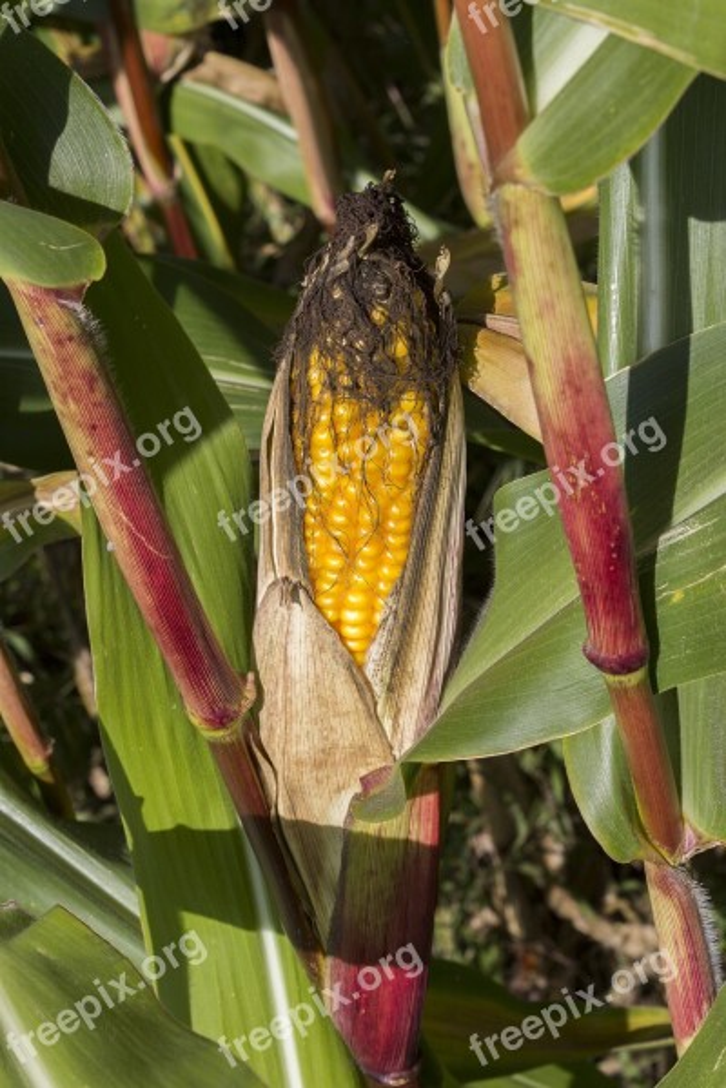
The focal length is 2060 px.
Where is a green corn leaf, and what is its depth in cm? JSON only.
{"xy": [156, 726], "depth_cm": 65.3}
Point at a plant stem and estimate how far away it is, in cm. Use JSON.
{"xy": [685, 947], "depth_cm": 60.2}
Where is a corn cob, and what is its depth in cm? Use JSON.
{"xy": [363, 610], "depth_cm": 60.7}
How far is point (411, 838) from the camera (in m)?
0.612
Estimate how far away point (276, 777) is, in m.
0.612
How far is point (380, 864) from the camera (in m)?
0.609
